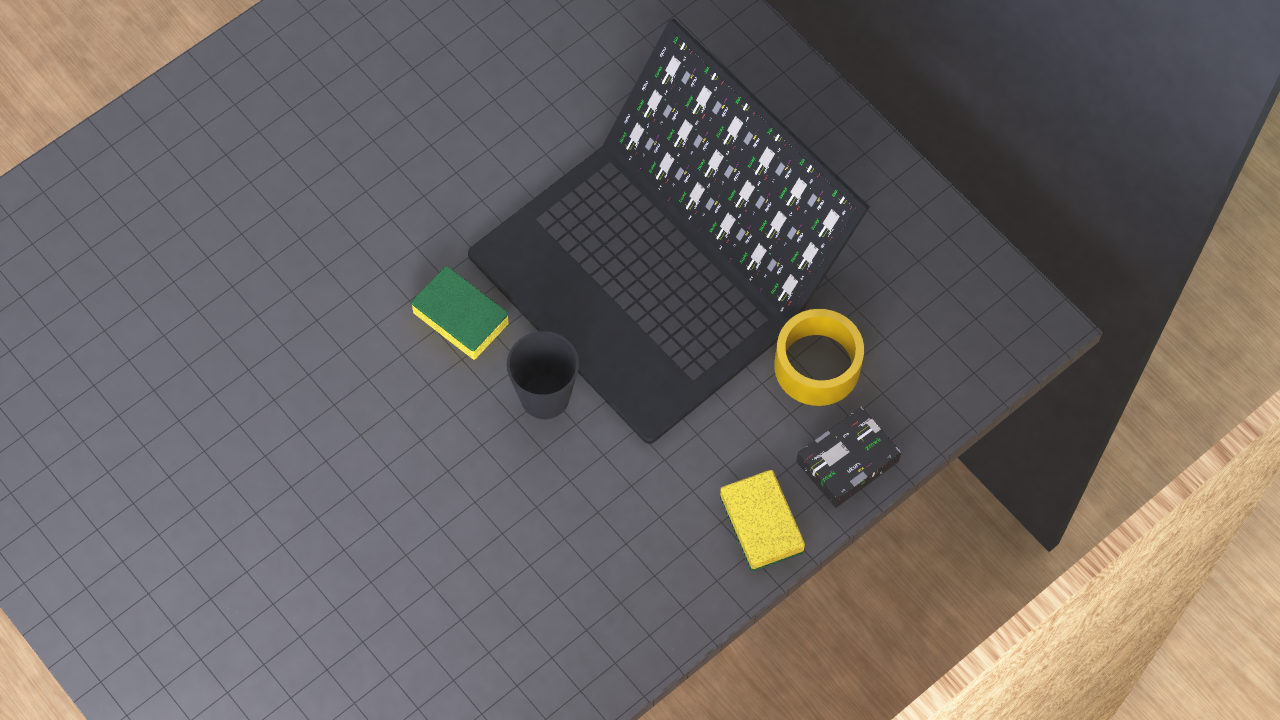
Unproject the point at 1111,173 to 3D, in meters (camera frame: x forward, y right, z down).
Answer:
(2.663, 0.521, -0.206)

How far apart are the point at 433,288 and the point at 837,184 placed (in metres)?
0.459

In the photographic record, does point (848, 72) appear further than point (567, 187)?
Yes

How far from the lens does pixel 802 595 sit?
11.399 feet

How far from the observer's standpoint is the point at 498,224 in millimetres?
2708

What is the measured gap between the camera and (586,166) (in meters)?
2.726

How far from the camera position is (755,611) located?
2523 mm

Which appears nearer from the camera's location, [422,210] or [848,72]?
[422,210]

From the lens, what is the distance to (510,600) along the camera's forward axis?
2526 millimetres

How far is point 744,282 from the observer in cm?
266.4

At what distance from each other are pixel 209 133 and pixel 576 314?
482 millimetres

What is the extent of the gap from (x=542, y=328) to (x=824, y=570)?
0.987 metres

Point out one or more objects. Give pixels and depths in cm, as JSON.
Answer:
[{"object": "cup", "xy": [543, 373], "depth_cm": 262.5}]

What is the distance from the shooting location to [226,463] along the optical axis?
2.586m

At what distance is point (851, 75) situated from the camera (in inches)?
119.93

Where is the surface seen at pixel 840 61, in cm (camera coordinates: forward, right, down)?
(304.7, 25.3, -37.7)

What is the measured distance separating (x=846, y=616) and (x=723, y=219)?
0.983 metres

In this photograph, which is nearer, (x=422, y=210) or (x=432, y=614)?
(x=432, y=614)
